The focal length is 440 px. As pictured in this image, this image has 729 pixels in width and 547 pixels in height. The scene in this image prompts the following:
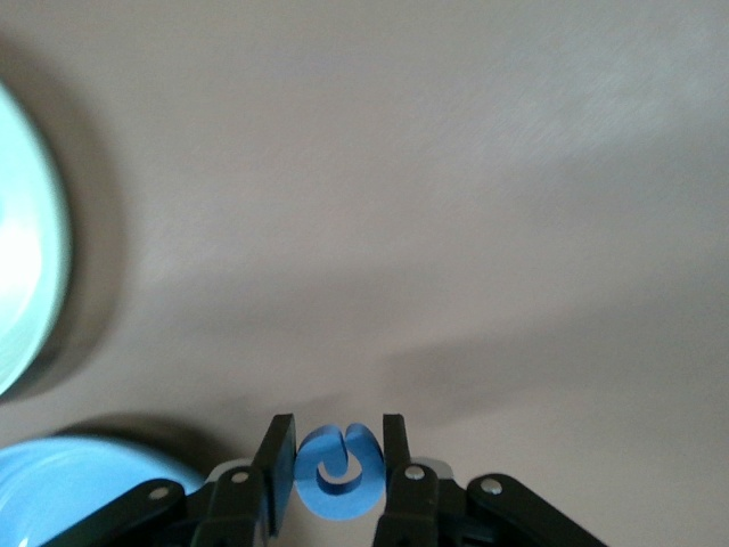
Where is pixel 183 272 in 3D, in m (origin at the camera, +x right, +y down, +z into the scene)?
(-0.090, -0.001, 0.217)

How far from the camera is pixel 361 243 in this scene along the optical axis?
0.209 metres

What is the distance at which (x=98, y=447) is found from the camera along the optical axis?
0.220 metres

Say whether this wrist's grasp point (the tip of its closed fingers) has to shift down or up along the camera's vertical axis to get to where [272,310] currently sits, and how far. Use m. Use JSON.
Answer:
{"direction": "up", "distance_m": 0.042}

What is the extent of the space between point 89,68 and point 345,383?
0.195 metres

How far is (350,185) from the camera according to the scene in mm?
206

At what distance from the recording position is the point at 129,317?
223mm

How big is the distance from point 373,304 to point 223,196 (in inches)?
3.49

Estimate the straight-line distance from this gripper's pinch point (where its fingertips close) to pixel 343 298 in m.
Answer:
0.070

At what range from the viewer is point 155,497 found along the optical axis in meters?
0.105

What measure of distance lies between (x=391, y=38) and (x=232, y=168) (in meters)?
0.094

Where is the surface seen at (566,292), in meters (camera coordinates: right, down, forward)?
(0.093, 0.008, 0.204)

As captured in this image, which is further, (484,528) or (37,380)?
(37,380)

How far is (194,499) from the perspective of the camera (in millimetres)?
113

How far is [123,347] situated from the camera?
226 mm

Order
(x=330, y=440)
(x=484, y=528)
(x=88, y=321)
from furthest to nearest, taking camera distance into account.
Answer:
1. (x=88, y=321)
2. (x=330, y=440)
3. (x=484, y=528)

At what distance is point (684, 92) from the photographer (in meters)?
0.188

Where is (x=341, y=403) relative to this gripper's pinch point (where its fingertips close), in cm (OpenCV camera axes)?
(-0.2, 0.5, 5.7)

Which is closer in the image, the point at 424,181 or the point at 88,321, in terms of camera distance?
the point at 424,181

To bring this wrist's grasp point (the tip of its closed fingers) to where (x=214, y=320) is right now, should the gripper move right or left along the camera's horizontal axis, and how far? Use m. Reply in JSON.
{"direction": "left", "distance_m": 0.065}

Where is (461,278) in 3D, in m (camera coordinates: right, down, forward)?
(0.045, 0.002, 0.207)

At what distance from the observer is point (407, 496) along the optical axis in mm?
105

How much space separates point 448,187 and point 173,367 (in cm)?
16.3

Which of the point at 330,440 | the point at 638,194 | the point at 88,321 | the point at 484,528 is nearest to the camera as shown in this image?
the point at 484,528

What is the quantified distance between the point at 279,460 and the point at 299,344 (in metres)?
0.091

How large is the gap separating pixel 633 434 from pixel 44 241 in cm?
29.9

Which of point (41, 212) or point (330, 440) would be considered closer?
point (330, 440)
